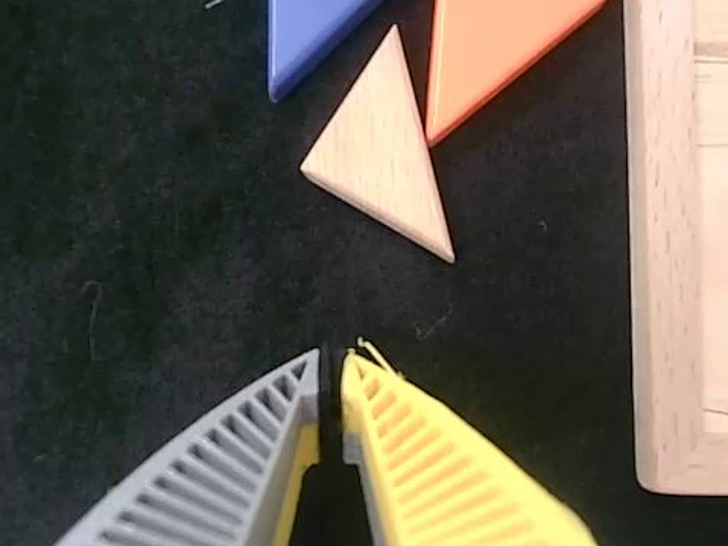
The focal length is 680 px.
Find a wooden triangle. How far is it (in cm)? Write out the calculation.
Position in the image: (382, 151)
Edges: (302, 173), (426, 143)
Size in pixels = √((426 - 302)² + (173 - 143)²) = 128 px
Actual size ≈ 2.8 cm
Depth = focal length × actual size / size in pixels = 680 × 2.8 / 128 = 14.9 cm
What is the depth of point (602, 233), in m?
0.147
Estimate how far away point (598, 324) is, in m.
0.144
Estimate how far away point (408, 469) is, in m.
0.099
